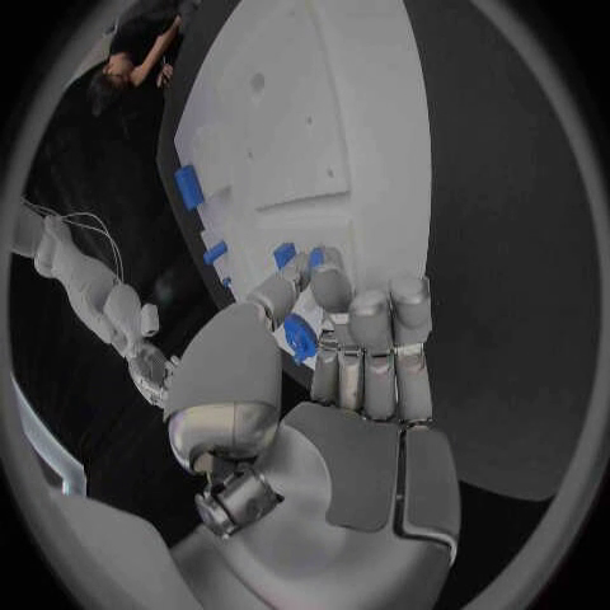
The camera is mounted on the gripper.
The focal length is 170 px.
The spot at (383, 268) and the spot at (228, 231): how much farther off is the second one in cm? -> About 11 cm.
The spot at (430, 353) and the spot at (201, 188): how much farther off is the second one in cm? -> About 11 cm.
The spot at (346, 131) and the spot at (249, 280): how much farther off is the second one in cm? -> About 18 cm.
Can you tell how far the spot at (362, 200) is from the camera in cm? -> About 10 cm.
